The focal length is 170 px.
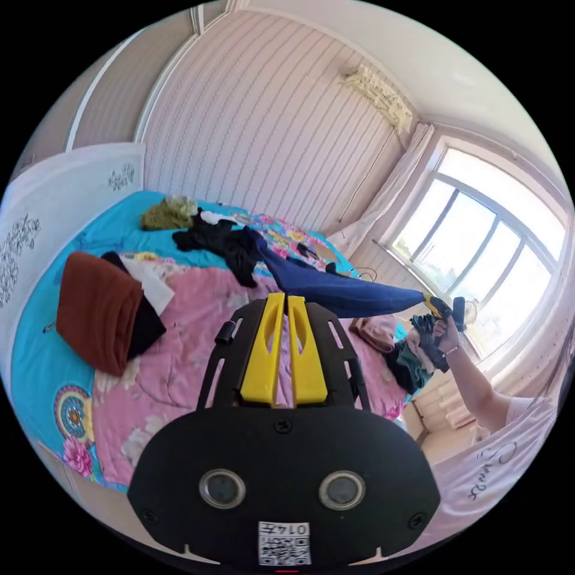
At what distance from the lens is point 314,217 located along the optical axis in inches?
79.89

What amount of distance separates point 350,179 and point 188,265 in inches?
81.23

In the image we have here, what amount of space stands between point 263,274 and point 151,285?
600mm

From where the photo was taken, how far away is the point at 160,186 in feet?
3.956

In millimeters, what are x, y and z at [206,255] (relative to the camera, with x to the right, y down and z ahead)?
(-447, -205, 835)

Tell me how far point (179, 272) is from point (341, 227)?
215.9 centimetres

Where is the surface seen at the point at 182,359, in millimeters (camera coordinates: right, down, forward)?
(-319, 195, 419)

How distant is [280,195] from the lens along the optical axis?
1.714 m

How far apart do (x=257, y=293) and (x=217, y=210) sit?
3.750ft

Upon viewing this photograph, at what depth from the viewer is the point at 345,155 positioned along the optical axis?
1507 millimetres

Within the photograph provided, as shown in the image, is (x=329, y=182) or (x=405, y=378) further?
(x=329, y=182)

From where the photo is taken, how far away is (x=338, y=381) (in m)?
0.065

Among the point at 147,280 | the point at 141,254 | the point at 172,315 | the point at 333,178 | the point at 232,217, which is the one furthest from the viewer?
the point at 333,178

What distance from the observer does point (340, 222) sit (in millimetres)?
2166

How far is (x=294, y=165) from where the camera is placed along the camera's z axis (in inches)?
59.10

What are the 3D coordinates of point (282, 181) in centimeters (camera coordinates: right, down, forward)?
(-7.8, -121.3, 160.3)

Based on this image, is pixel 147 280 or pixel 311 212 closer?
pixel 147 280

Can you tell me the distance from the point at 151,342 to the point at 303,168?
1.978 m

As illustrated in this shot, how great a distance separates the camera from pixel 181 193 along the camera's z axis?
4.402ft

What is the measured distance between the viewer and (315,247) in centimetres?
167.2

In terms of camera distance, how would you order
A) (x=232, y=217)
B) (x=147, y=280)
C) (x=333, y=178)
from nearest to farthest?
1. (x=147, y=280)
2. (x=232, y=217)
3. (x=333, y=178)

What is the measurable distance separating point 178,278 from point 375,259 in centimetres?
223.0

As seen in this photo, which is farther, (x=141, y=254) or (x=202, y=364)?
(x=141, y=254)
